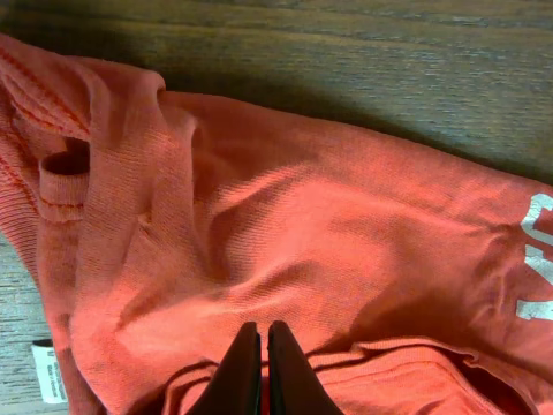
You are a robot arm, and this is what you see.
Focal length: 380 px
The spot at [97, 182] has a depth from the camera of 100 mm.
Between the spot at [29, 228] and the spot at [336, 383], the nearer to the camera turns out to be the spot at [29, 228].
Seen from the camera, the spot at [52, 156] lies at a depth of 105 mm.
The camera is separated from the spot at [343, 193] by 117 mm.
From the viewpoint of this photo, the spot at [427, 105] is 120 mm away.
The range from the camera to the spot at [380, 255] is 134 mm.
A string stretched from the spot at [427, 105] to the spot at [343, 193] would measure 39 mm.
